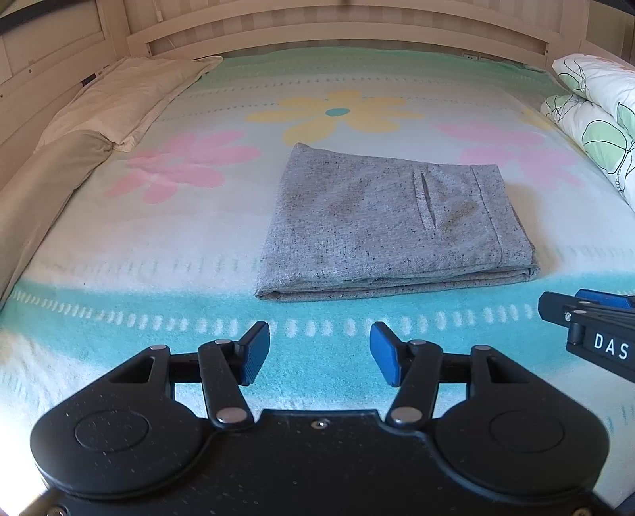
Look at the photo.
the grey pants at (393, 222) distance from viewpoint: 0.311 metres
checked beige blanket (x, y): Not in this picture
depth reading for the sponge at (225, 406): No sponge visible
